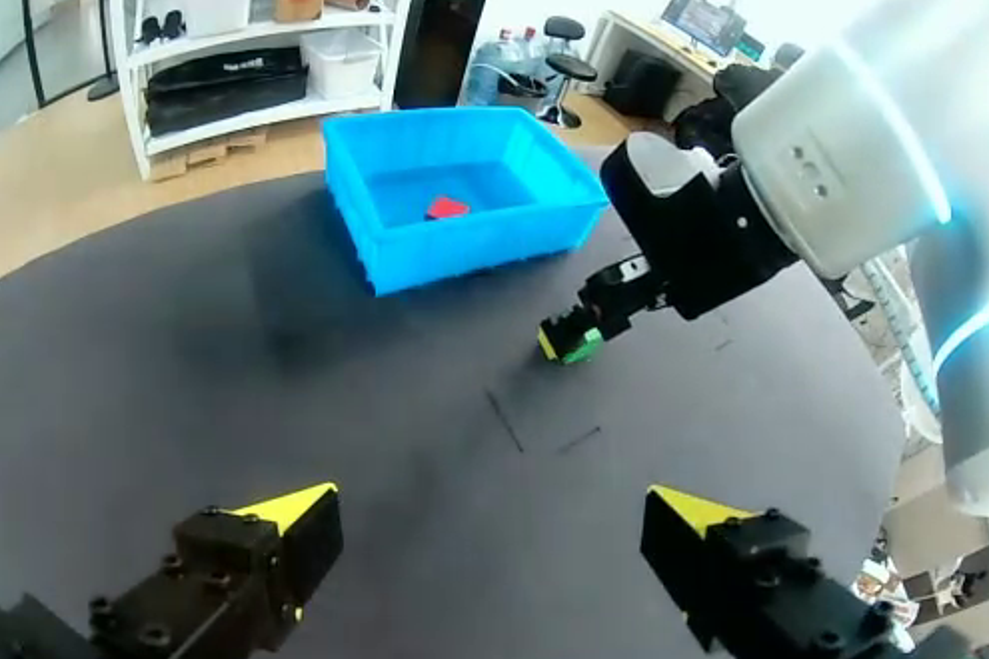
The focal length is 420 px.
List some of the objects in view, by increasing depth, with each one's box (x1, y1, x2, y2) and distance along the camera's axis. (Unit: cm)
1. red block: [426, 196, 470, 220], 34.3 cm
2. blue plastic bin: [324, 108, 607, 296], 44.0 cm
3. black case: [146, 46, 308, 136], 111.5 cm
4. white metal shelf: [126, 8, 396, 68], 113.8 cm
5. cardboard box: [150, 126, 268, 182], 125.5 cm
6. white plastic box: [302, 30, 382, 100], 136.8 cm
7. white metal shelf: [144, 90, 382, 156], 146.1 cm
8. plastic water bottle: [464, 30, 511, 106], 182.6 cm
9. black stool: [539, 54, 597, 128], 189.5 cm
10. white desk: [575, 10, 733, 122], 214.2 cm
11. black computer tower: [603, 50, 679, 118], 234.2 cm

